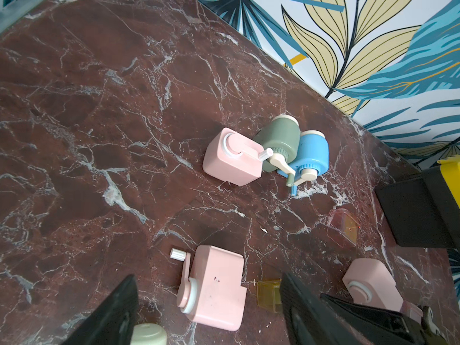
What's the spacing between the jaw tips and the pink sharpener @ (211, 293)? (Unit: centimeters)
Answer: 14.9 cm
